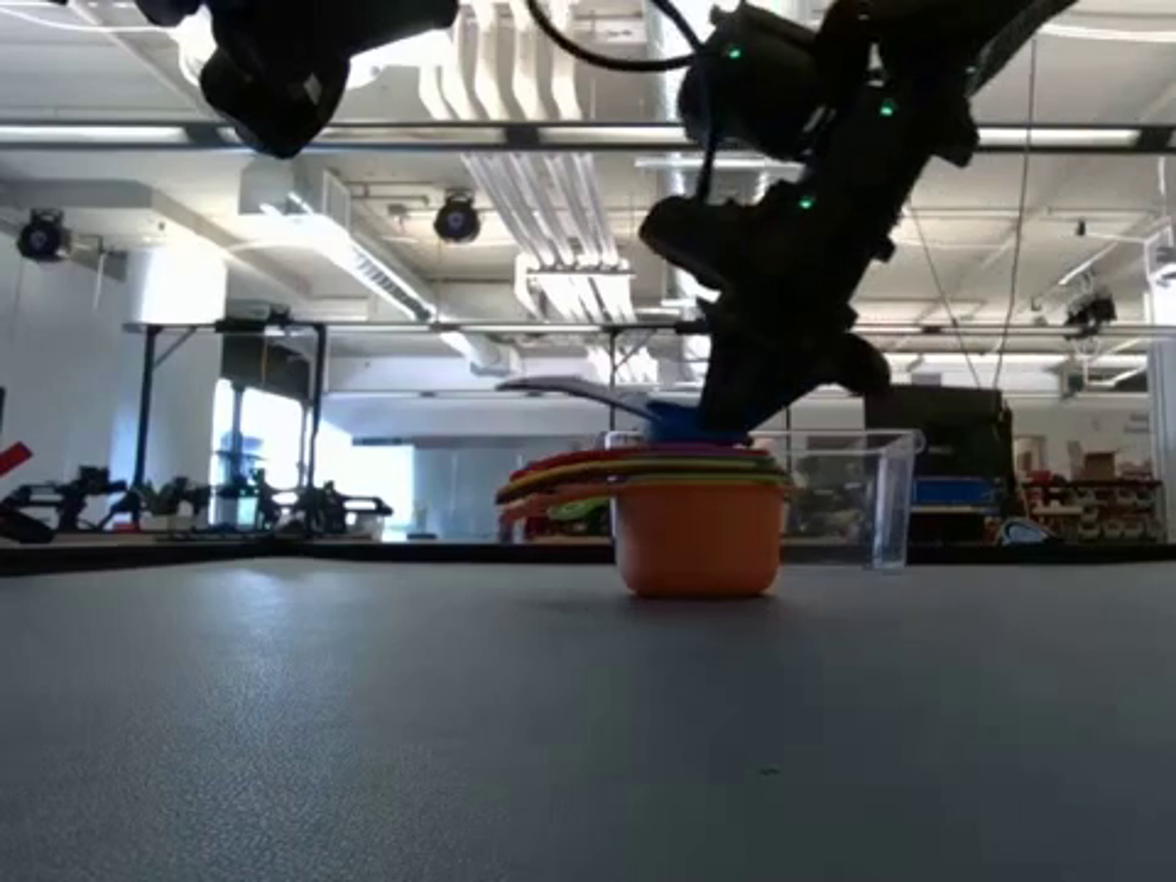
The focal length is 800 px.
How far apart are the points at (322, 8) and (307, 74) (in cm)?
6.6
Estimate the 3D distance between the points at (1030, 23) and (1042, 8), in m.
0.008
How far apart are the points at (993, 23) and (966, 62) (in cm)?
2.8
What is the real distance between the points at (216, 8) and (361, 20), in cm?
5.6
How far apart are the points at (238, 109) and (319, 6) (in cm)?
6.1
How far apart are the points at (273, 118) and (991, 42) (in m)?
0.34
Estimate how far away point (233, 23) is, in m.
0.29
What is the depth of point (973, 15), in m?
0.39
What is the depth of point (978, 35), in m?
0.40
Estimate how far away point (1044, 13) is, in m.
0.42
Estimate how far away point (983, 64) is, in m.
0.42
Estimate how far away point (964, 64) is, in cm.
41.9
